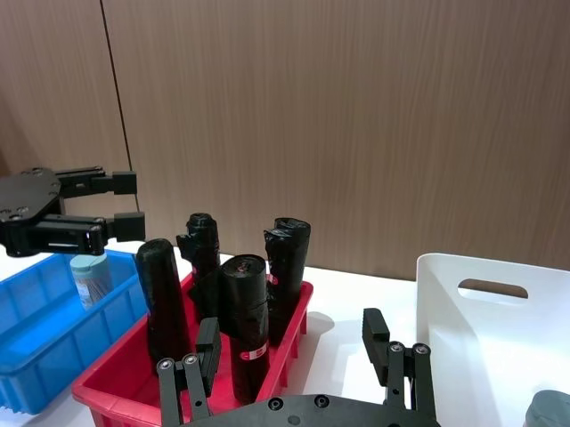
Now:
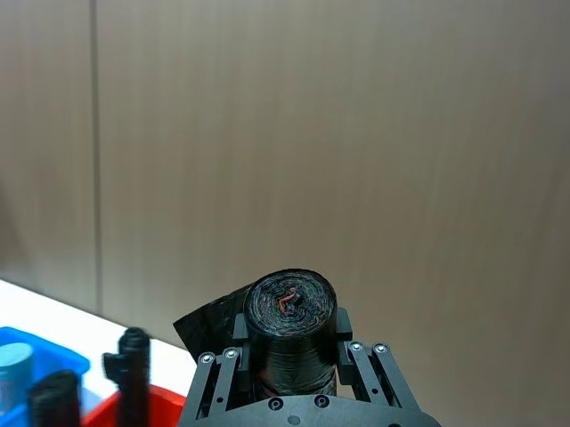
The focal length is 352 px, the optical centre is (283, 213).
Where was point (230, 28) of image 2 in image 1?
out of view
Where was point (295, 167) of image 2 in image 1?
[313, 59]
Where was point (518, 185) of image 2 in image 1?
[522, 38]
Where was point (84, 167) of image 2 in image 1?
[105, 99]
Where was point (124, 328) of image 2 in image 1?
hidden
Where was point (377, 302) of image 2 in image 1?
[400, 173]
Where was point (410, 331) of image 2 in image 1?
[432, 194]
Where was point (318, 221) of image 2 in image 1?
[340, 107]
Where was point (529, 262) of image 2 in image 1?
[534, 110]
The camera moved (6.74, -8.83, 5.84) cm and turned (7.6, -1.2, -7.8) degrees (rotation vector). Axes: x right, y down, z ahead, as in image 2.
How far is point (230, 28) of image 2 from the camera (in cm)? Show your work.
Match in image 1: out of view, so can't triangulate
Depth by eye ≈ 49.3 cm
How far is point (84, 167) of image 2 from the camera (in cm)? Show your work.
Match in image 1: (105, 99)
Lens distortion: small
Corrected for the turn = (105, 99) rotated by (-7.6, 1.2, 7.8) degrees = (134, 128)
Disparity in x = 134 - 84 = 50 px
Pixels from centre = 134 - 283 = -149 px
Depth = (focal length * move right - pixels from centre * move ahead) / disparity = (352 * 6.74 - (-149) * 5.84) / 50 = (2372.48 - (-870.16)) / 50 = 3242.64 / 50 = 64.9 cm
